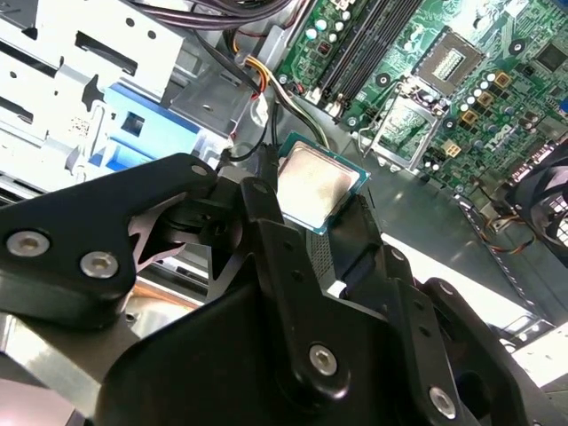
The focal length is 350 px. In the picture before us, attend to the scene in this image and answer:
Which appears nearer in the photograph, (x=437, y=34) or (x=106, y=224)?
(x=106, y=224)

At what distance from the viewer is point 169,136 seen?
17.2cm

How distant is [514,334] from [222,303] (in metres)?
0.263

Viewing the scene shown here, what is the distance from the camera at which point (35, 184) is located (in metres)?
0.202

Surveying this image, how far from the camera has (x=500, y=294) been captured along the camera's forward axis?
0.787 ft

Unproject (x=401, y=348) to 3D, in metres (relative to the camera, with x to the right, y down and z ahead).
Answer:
(0.026, 0.031, 0.078)

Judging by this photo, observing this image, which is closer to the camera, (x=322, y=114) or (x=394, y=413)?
(x=394, y=413)

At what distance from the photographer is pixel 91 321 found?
6.2 cm

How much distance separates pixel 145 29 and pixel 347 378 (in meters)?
0.160

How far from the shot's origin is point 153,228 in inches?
4.02

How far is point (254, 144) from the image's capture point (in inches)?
13.74

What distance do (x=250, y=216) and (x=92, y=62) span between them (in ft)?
0.414

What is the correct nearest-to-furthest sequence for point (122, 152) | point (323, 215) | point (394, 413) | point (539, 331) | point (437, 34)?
point (394, 413) < point (323, 215) < point (122, 152) < point (539, 331) < point (437, 34)

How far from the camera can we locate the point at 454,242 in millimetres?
266

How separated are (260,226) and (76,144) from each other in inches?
5.83

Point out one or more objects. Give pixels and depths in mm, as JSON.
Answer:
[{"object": "cpu", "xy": [319, 185], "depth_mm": 149}]

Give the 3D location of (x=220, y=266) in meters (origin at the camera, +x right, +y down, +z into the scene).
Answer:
(-0.019, 0.017, 0.108)

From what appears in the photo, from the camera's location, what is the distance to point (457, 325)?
102 mm
